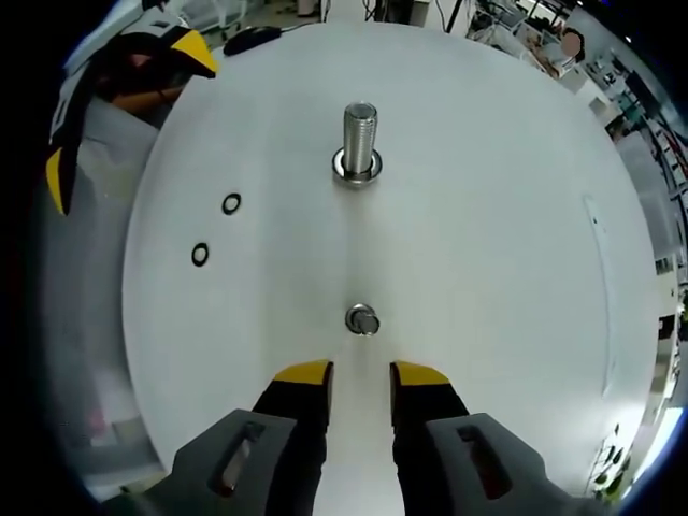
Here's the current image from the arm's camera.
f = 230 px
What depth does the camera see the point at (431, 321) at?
~145 mm
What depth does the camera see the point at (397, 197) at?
~163 mm
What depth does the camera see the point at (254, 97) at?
~190 mm
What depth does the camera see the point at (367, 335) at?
~142 mm
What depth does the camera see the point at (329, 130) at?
~177 mm
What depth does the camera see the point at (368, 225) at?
~158 mm
